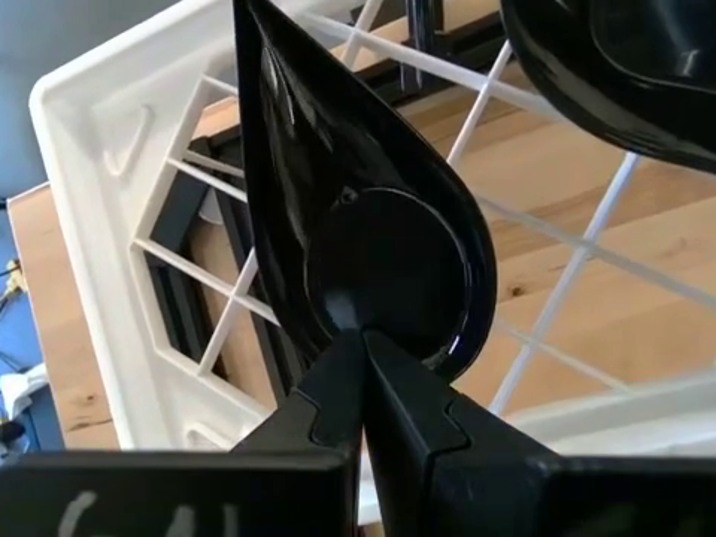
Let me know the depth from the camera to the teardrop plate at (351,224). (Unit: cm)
11.1 cm
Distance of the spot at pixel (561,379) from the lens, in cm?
24.5 cm
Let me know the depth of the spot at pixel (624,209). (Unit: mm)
241 mm
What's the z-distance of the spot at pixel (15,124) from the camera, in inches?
52.6 in
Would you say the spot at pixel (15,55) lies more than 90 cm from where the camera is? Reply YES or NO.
YES
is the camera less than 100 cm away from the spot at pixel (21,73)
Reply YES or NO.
NO
